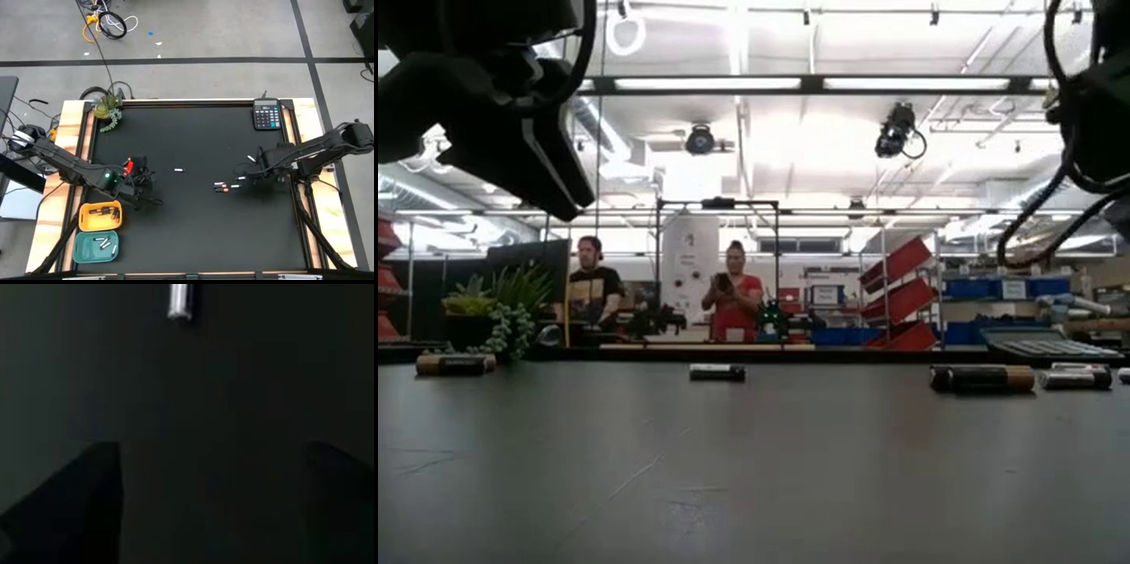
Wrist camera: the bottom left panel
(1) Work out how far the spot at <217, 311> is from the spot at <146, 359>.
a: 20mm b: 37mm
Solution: b
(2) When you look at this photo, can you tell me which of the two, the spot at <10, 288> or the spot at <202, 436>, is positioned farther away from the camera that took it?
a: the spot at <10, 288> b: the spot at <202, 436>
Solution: a
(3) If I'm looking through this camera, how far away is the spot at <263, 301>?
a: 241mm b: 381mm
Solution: a
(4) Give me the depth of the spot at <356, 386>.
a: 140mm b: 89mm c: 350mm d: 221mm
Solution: d
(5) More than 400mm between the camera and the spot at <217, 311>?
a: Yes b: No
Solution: b
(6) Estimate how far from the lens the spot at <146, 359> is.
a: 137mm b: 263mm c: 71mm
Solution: b
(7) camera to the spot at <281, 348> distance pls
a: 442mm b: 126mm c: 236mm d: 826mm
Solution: c
